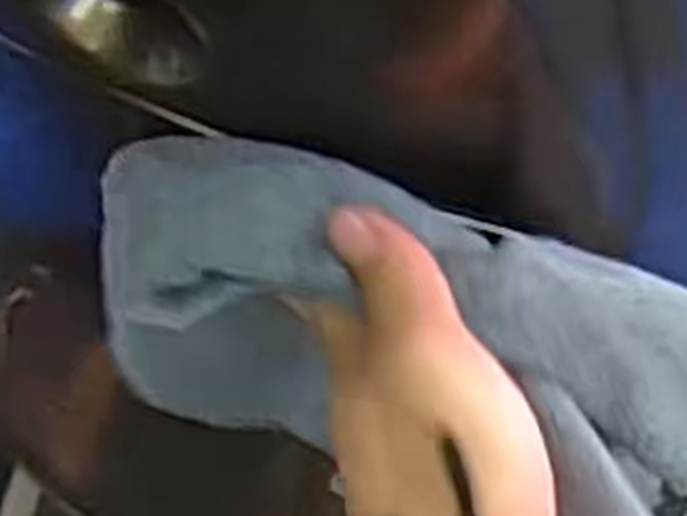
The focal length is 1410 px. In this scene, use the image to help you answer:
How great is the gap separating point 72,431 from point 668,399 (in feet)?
1.266

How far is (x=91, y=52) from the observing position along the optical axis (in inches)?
15.35

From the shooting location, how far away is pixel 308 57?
14.71 inches

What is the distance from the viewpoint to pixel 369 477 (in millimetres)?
334

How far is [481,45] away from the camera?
0.368 metres

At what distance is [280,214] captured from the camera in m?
0.374

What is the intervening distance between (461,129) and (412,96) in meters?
0.018

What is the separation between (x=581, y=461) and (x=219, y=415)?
0.169 m

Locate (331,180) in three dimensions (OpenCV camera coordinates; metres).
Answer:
(-0.003, -0.020, 0.381)

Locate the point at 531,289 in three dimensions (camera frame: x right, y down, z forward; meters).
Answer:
(0.050, 0.008, 0.375)

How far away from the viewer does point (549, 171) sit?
40.1 centimetres

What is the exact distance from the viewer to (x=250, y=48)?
36.9 cm

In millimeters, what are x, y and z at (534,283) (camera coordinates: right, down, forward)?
(51, 7, 376)

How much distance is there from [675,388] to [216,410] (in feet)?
0.569

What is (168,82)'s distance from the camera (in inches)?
15.21

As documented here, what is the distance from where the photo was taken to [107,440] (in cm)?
71.7
